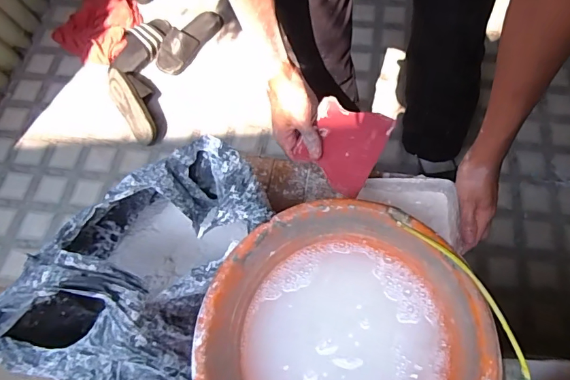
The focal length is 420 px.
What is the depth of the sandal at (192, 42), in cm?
133.1
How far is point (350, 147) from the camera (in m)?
0.560
